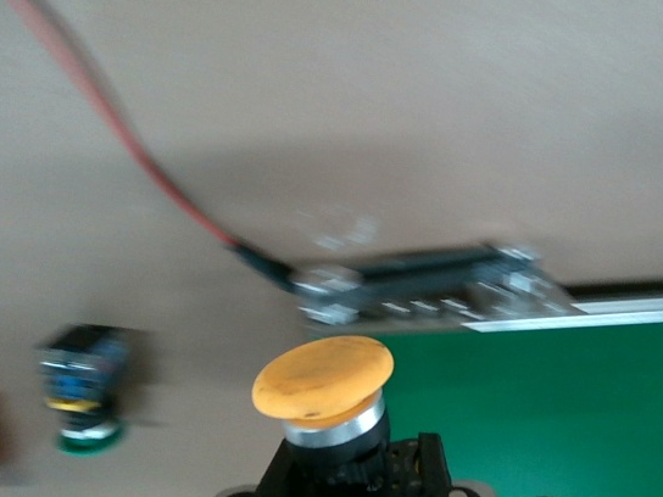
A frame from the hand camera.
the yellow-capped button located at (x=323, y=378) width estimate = 40 millimeters
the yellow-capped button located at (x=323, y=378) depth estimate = 131 millimeters
